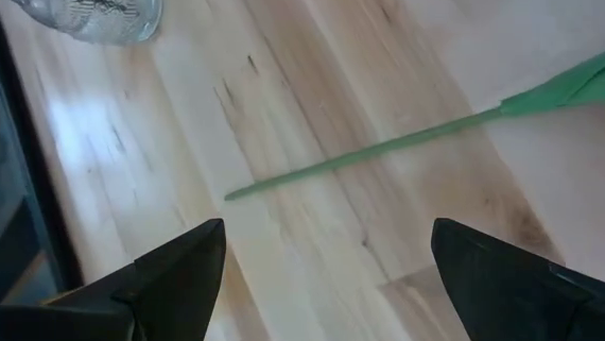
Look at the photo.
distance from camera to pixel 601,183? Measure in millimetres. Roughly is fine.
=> The camera is 135 millimetres from pixel 601,183.
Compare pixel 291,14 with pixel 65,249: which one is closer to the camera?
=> It's pixel 291,14.
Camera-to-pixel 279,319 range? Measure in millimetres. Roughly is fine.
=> It's 222 millimetres away.
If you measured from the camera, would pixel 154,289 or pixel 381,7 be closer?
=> Pixel 154,289 is in front.
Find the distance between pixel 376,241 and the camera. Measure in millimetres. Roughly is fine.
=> I'd say 185 millimetres.
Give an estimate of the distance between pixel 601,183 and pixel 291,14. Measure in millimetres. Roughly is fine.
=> The distance is about 173 millimetres.
